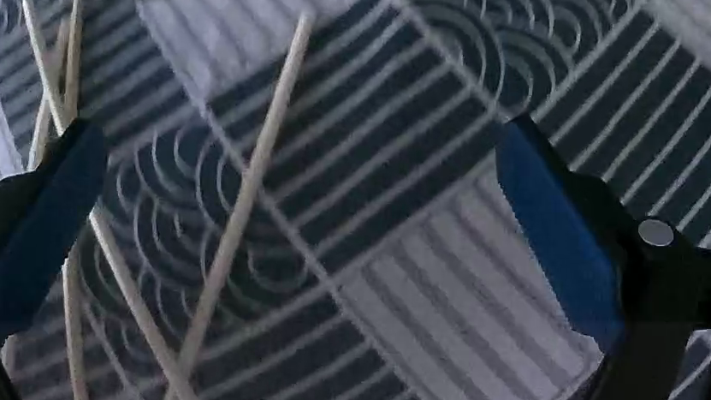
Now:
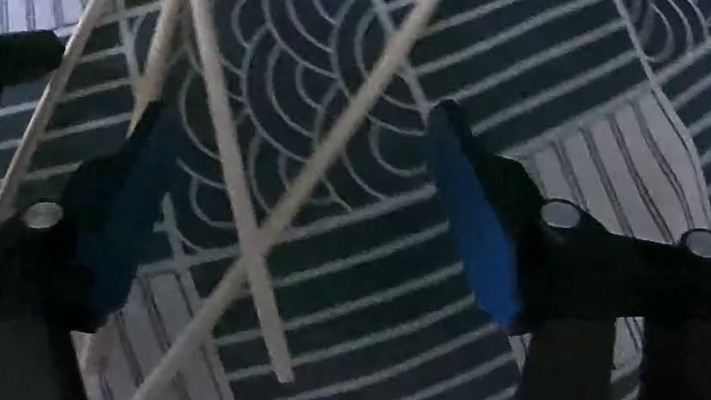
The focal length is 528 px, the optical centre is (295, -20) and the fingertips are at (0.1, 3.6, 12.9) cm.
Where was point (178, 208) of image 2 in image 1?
[117, 351]
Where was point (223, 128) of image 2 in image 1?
[125, 283]
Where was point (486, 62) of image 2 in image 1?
[337, 171]
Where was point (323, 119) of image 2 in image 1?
[206, 257]
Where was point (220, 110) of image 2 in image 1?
[119, 269]
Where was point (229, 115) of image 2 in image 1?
[128, 271]
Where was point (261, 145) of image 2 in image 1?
[162, 289]
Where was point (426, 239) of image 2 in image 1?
[318, 337]
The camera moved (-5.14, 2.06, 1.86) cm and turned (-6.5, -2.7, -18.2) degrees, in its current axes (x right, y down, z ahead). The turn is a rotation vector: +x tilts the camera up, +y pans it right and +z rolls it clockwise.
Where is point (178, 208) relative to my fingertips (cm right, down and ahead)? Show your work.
Same point in image 1: (117, 351)
Lens distortion: too large to triangulate
Depth ≈ 12.8 cm
Right of the camera ≈ -3.1 cm
Down from the camera ≈ 6.0 cm
Offset = (right, down, depth) - fingertips = (-3.1, 6.0, 12.8) - (0.1, 3.6, 12.9) = (-3.2, 2.4, -0.1) cm
Between the fingers? no
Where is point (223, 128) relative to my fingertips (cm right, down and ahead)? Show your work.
Same point in image 1: (125, 283)
Lens distortion: too large to triangulate
Depth ≈ 13.1 cm
Right of the camera = (x - centre x) * depth / focal length = (223 - 295) * 13.1 / 528 = -1.8 cm
Down from the camera = (y - centre y) * depth / focal length = (128 - (-20)) * 13.1 / 528 = 3.7 cm
Offset = (right, down, depth) - fingertips = (-1.8, 3.7, 13.1) - (0.1, 3.6, 12.9) = (-1.9, 0.1, 0.2) cm
Between the fingers? yes
